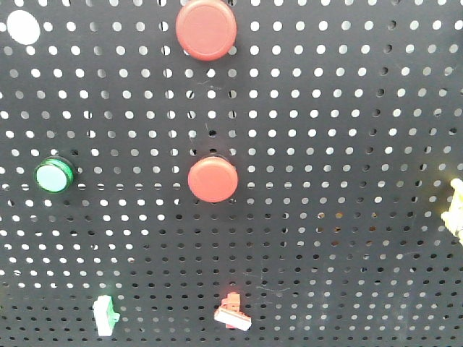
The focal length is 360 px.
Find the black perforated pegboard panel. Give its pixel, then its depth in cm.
(339, 123), 27.9 cm
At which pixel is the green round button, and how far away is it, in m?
(51, 175), 0.282 m
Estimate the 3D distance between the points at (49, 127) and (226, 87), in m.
0.142
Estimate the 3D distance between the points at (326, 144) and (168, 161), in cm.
12.9
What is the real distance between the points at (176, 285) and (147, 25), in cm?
23.6
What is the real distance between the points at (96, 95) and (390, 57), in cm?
21.9
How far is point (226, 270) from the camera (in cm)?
34.4
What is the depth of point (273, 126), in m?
0.279
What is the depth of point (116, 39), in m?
0.251
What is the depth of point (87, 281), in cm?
34.9
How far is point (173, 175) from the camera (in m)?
0.298
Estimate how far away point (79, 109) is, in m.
0.273
